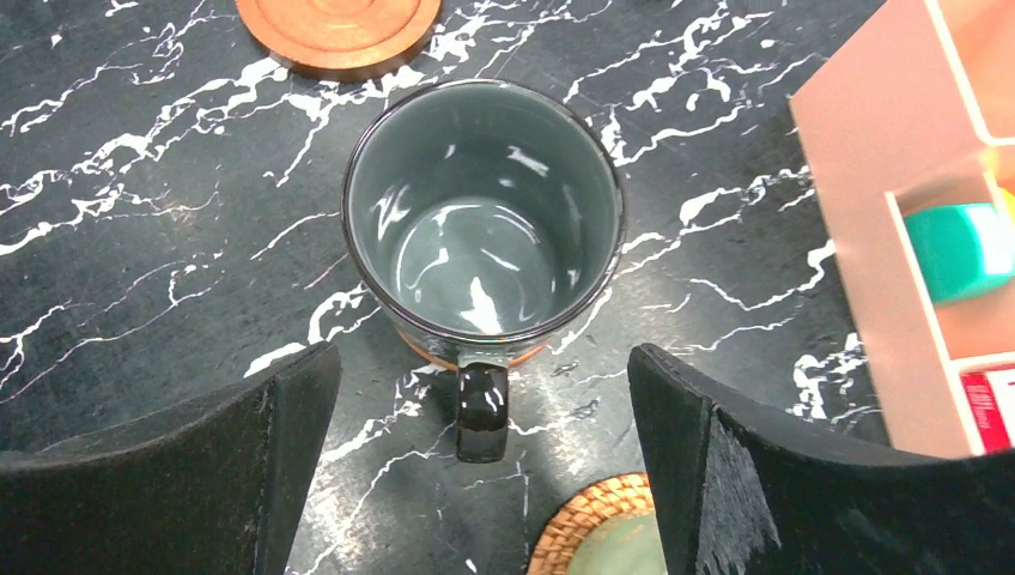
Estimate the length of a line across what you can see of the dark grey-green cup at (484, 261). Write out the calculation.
Actual size ≈ 8.4 cm
Endpoints: (387, 313), (620, 189)
Size in pixels = √((620 - 387)² + (313 - 189)²) = 264 px
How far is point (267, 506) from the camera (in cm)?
10.4
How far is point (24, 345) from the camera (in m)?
0.225
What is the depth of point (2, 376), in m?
0.221
